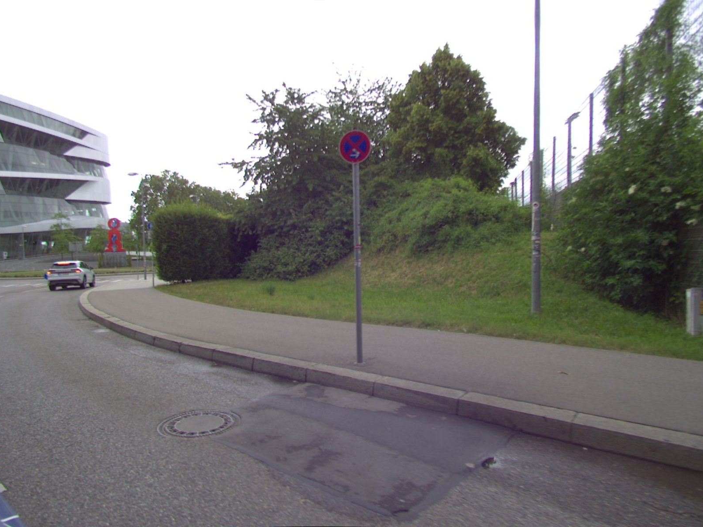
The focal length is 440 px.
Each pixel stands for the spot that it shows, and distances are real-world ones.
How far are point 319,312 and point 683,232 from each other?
7485 millimetres

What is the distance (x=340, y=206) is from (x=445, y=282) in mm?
9948

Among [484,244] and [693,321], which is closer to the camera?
[693,321]

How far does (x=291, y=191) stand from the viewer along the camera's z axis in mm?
24589

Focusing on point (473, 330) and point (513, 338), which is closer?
point (513, 338)

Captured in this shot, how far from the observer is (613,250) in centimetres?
1037

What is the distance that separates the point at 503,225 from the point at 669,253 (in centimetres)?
729

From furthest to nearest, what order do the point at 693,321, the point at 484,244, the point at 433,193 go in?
the point at 433,193 → the point at 484,244 → the point at 693,321

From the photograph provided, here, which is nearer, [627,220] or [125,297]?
[627,220]

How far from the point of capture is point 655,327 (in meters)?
7.58

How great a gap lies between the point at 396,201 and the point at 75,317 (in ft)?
53.6

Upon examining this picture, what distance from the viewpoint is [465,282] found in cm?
1316

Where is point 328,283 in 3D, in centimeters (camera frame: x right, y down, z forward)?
(-104, 86, 1936)

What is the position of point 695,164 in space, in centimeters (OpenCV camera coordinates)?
(604, -171, 816)

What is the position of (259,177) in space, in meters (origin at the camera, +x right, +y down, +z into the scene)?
(-5.69, -5.15, 26.48)

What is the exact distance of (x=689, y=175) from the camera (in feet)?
26.8

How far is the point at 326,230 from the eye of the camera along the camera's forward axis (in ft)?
76.7

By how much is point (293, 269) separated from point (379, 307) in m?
11.6

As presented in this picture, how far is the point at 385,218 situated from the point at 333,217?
2.78 metres

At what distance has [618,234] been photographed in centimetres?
945

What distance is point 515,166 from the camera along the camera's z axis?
27633 mm

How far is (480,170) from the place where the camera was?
24.4 meters

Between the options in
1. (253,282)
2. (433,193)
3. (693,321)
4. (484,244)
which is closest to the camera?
(693,321)
